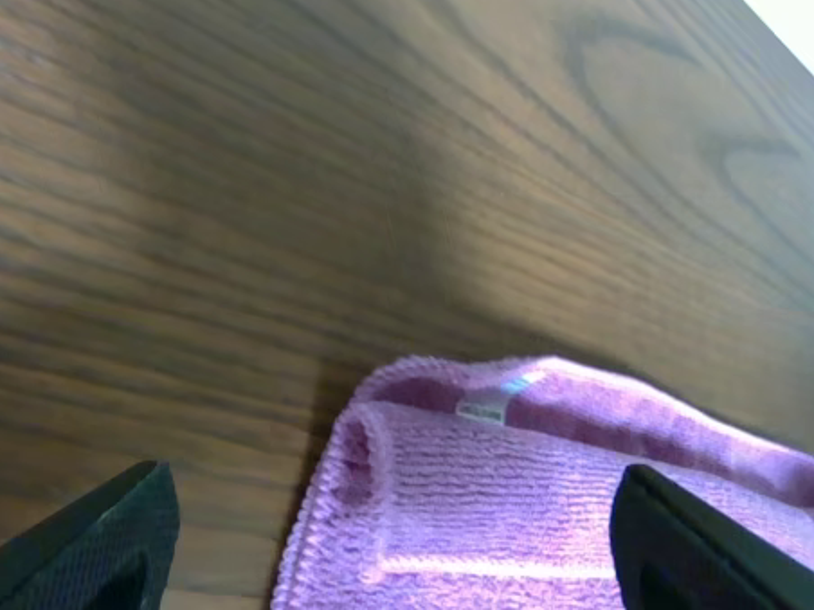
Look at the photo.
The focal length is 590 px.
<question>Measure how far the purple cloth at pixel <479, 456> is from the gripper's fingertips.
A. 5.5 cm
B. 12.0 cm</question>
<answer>A</answer>
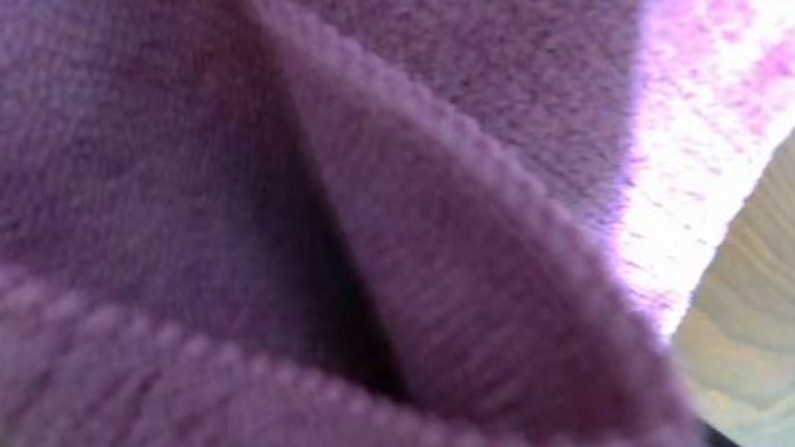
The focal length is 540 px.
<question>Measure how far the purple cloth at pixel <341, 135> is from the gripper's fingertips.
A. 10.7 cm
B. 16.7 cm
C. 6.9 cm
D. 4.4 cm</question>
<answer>D</answer>
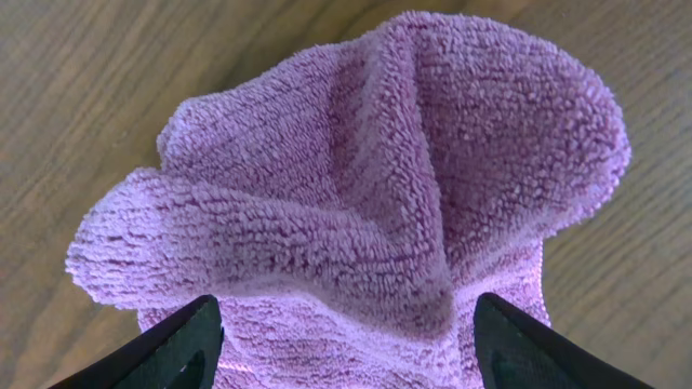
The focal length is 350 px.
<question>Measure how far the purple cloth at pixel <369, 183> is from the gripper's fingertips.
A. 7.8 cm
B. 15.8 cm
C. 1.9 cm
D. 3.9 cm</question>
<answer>D</answer>
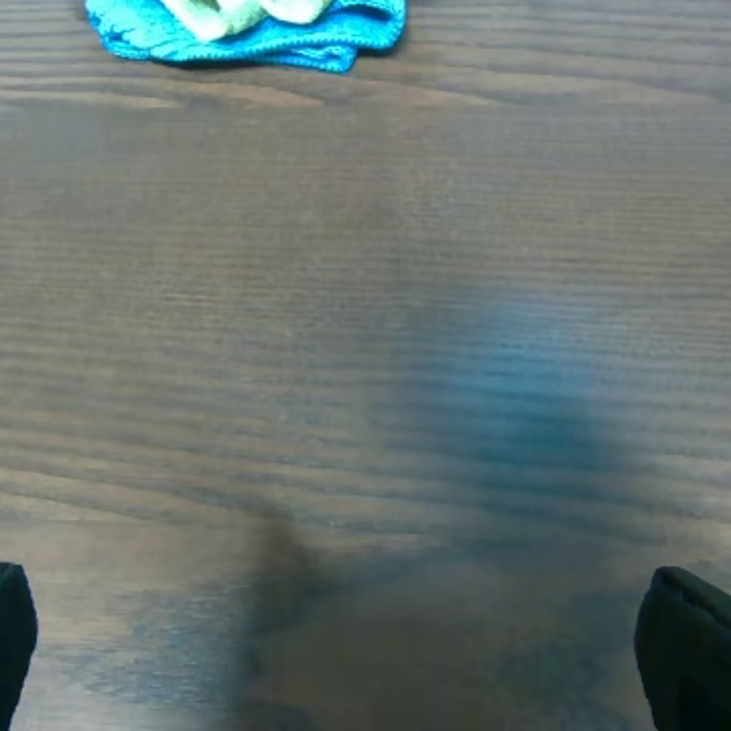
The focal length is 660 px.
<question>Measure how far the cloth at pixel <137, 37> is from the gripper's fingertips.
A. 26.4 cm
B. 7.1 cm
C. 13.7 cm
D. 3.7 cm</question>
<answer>A</answer>
